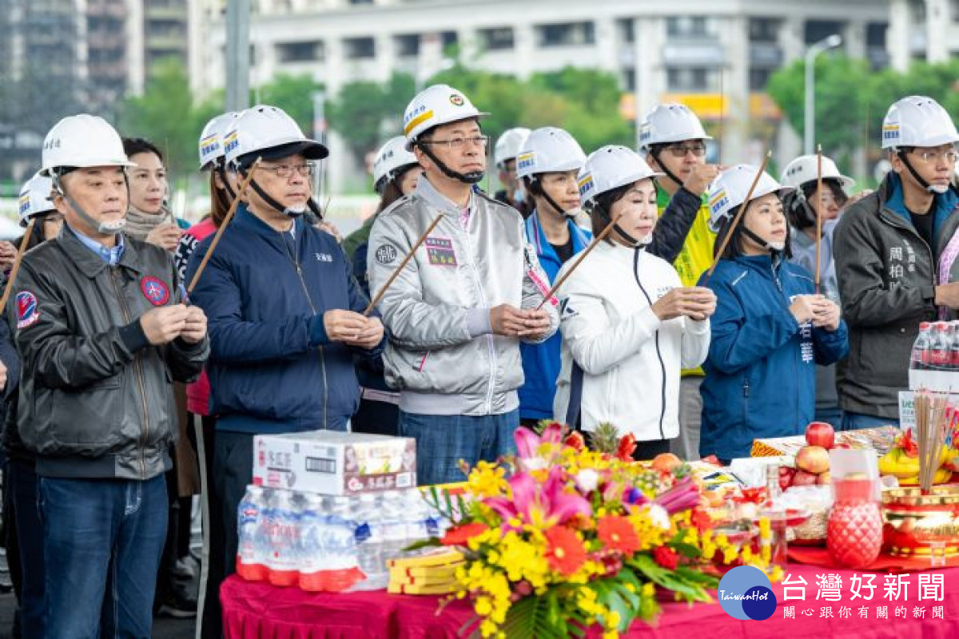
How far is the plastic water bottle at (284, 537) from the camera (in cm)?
390.4
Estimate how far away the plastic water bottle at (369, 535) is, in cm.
384.6
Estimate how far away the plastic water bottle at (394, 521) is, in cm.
389.1
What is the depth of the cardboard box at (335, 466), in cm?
390.2
